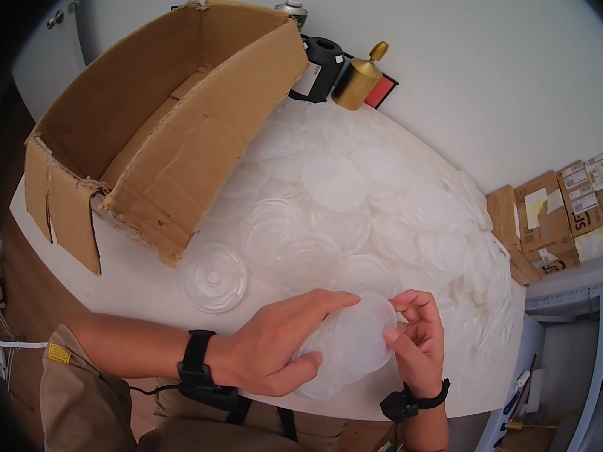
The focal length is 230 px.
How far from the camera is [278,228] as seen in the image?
0.949ft

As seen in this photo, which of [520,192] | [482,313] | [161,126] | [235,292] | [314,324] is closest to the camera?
[161,126]

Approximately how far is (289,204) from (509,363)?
75.3 cm

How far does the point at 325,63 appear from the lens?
0.33 metres

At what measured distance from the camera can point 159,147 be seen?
135 millimetres

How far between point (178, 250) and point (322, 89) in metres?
0.39

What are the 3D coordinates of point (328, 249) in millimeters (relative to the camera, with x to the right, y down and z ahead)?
(32, 28, 277)

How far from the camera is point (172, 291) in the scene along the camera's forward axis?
250mm

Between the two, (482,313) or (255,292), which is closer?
(255,292)

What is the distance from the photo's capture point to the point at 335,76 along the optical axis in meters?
0.38

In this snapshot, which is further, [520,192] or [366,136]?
[520,192]

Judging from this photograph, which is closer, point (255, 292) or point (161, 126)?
point (161, 126)

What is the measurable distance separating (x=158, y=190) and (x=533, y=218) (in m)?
0.70

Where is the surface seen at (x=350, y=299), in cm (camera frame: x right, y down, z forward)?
(4.5, 6.7, 20.3)

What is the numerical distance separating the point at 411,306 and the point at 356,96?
1.317 ft

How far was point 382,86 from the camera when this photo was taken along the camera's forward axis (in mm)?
419

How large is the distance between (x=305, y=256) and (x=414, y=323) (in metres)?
0.16

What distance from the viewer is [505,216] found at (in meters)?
0.42

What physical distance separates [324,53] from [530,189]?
0.62 metres

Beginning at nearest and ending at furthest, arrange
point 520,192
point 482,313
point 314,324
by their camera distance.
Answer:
point 314,324, point 482,313, point 520,192

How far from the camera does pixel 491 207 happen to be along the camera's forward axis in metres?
0.48

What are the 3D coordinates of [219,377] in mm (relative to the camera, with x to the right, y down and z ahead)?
(-84, 144, 180)

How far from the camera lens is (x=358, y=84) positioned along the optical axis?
0.38 metres
